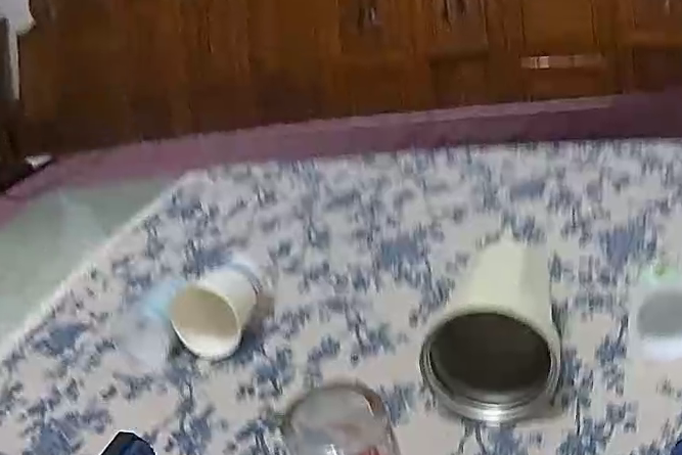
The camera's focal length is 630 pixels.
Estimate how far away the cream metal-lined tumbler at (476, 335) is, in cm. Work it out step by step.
Actual size ≈ 8.8 cm
Edge pixels: (421, 346), (555, 320)
Size in pixels = √((555 - 421)² + (346 - 320)²) = 136 px
Distance from the camera = focal length · actual size / size in pixels = 630 · 8.8 / 136 = 40.8 cm
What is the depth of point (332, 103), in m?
1.59
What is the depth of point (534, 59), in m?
1.42
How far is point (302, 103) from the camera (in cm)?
161.1
